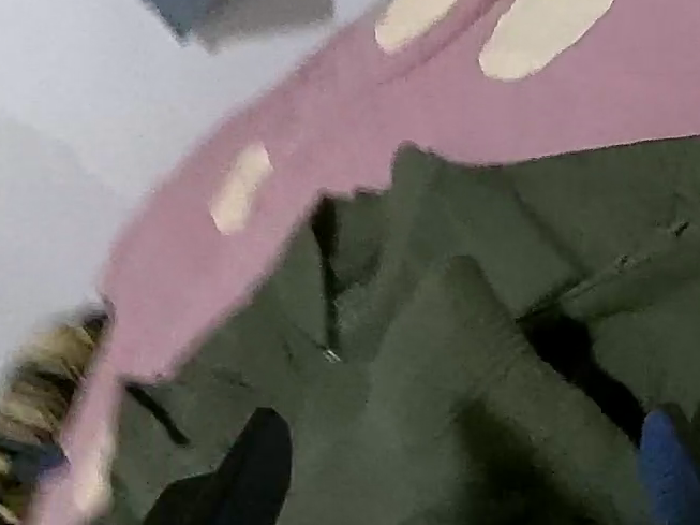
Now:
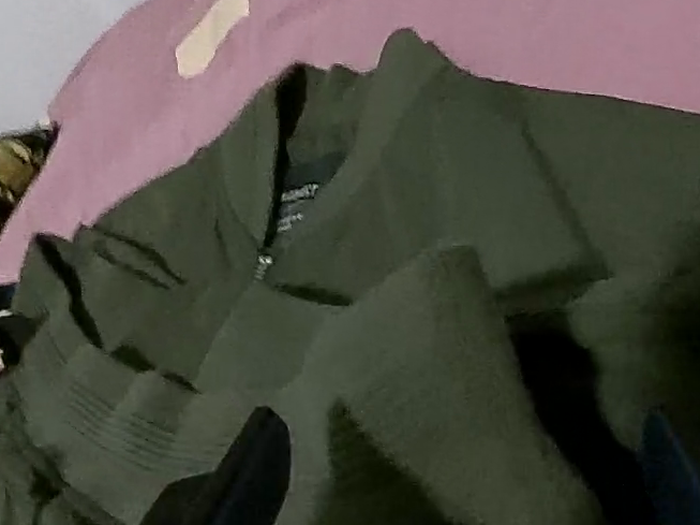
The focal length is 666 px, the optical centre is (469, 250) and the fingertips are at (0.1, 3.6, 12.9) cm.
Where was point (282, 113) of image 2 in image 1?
[320, 239]
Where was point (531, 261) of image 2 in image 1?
[535, 287]
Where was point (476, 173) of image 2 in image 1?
[484, 238]
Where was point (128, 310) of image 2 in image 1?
[218, 426]
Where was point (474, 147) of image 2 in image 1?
[479, 219]
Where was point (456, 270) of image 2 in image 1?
[463, 272]
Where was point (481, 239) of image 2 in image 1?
[484, 258]
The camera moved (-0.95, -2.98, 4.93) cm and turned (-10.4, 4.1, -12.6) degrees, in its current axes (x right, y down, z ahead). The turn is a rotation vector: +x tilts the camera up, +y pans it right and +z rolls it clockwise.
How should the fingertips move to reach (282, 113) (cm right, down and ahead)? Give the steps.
Same point in image 1: (320, 239)
Lens distortion: too large to triangulate
Depth ~ 33.7 cm
Right of the camera ~ -9.9 cm
Down from the camera ~ -7.2 cm
From the fingertips = (right, down, depth) - fingertips = (-9.9, -7.2, 33.7) - (0.1, 3.6, 12.9) = (-10.0, -10.8, 20.8) cm
Is that point where the fingertips would close? no
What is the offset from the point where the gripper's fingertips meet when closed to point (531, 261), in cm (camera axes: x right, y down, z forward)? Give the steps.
Same point in image 1: (535, 287)
Lens distortion: small
With the camera's turn undone = (535, 287) rotated by (10.4, -4.1, 12.6) degrees = (491, 175)
Shift in y = 175 - 261 = -86 px
Pixels from centre = 175 - 250 = -75 px
Depth = (focal length * move down - pixels from centre * move ahead) / shift = (666 * (-2.98) - (-75) * 4.93) / (-86) = (-1984.68 - (-369.75)) / (-86) = -1614.93 / (-86) = 18.8 cm
Right of the camera = (x - centre x) * depth / focal length = (531 - 469) * 18.8 / 666 = 1.8 cm
Down from the camera = (y - centre y) * depth / focal length = (261 - 250) * 18.8 / 666 = 0.3 cm
From the fingertips = (right, down, depth) - fingertips = (1.8, 0.3, 18.8) - (0.1, 3.6, 12.9) = (1.7, -3.3, 5.9) cm
Is that point where the fingertips would close? no
